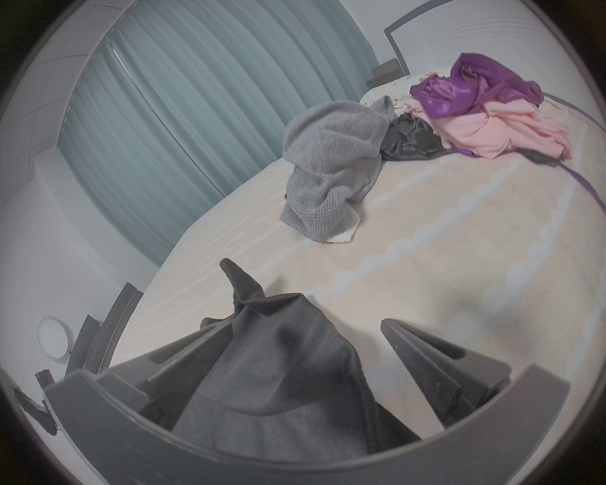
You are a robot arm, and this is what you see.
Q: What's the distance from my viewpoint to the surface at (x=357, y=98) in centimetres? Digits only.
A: 101.7
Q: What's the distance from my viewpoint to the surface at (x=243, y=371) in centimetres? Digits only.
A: 10.4
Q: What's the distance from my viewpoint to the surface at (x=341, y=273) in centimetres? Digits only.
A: 14.0
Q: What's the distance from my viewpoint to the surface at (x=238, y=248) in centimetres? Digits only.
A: 29.4
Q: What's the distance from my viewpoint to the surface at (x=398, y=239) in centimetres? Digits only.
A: 13.1
